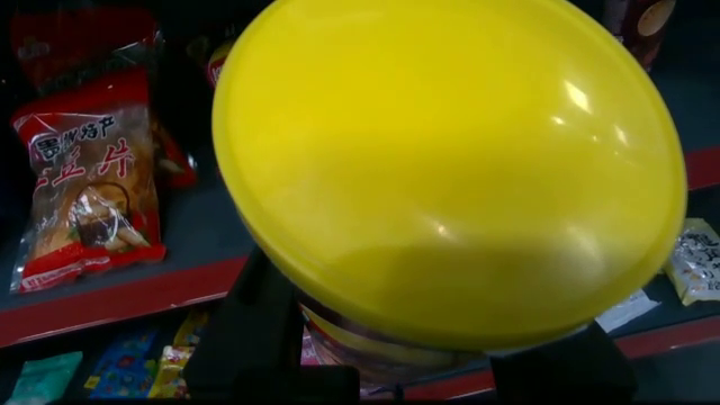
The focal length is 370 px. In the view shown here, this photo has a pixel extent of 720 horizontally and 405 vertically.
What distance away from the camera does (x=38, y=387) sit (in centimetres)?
77.3

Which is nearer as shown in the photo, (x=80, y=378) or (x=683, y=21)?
(x=683, y=21)

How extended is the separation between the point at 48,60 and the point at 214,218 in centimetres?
35.3

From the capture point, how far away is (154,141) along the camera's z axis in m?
0.509

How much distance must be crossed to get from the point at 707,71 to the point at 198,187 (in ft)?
2.263

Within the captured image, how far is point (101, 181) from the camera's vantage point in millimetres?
421

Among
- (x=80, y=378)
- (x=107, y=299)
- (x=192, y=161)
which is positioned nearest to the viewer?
(x=107, y=299)

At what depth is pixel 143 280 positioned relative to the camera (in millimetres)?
392

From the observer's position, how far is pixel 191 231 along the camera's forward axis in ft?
1.421

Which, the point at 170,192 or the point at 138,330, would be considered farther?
the point at 138,330

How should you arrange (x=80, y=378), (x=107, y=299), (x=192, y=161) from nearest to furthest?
(x=107, y=299) < (x=192, y=161) < (x=80, y=378)

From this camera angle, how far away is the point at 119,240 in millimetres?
404

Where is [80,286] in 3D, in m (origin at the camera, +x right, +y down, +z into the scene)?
(-0.316, 0.088, 0.407)

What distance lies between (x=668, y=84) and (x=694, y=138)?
13.2 cm

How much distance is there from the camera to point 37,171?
1.523 feet

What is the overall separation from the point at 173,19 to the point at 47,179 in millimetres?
269

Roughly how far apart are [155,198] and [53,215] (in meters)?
0.111

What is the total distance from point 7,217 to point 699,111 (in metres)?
0.929

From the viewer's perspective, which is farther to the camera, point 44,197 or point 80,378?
point 80,378

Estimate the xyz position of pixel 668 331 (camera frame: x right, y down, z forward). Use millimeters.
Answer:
(552, 219, 646)

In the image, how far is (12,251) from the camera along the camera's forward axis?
1.608 ft

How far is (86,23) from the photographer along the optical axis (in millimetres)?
501

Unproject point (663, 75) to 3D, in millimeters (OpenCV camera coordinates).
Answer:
(401, -176, 477)
